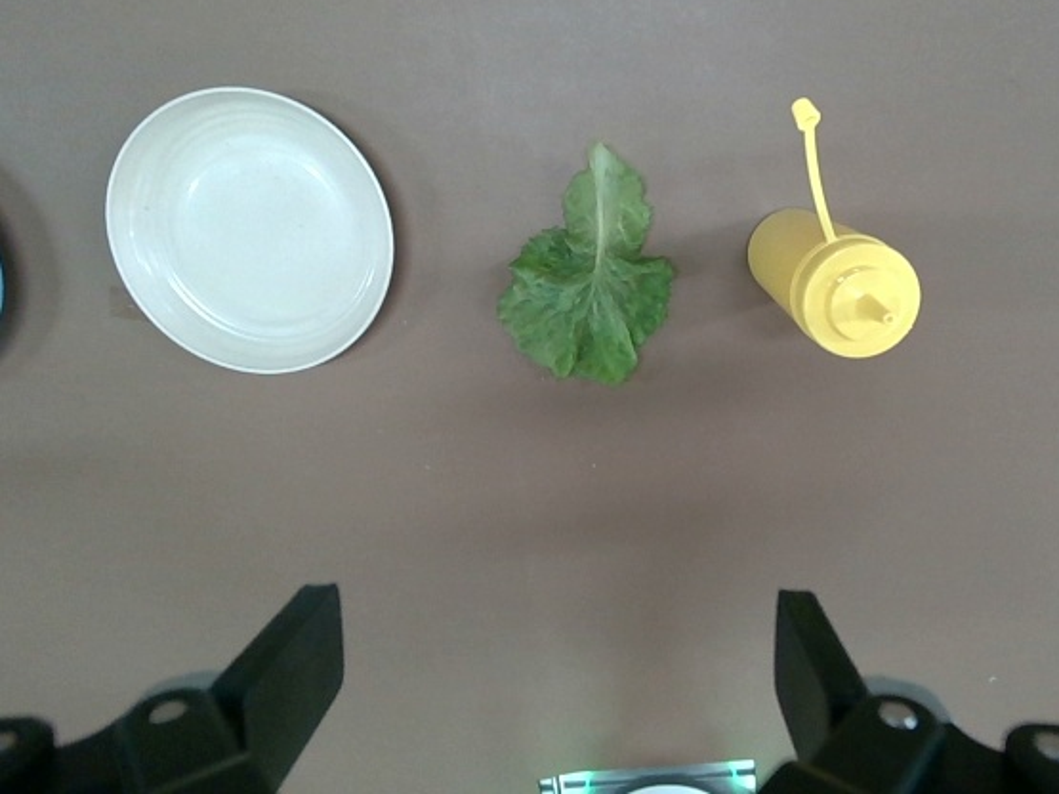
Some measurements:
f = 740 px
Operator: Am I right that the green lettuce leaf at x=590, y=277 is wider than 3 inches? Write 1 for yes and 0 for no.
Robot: 1
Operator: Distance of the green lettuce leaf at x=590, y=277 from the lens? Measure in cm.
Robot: 52.4 centimetres
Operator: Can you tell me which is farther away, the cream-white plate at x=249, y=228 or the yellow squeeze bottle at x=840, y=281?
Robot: the cream-white plate
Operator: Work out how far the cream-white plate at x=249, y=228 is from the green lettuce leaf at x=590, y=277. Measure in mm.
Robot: 248 millimetres
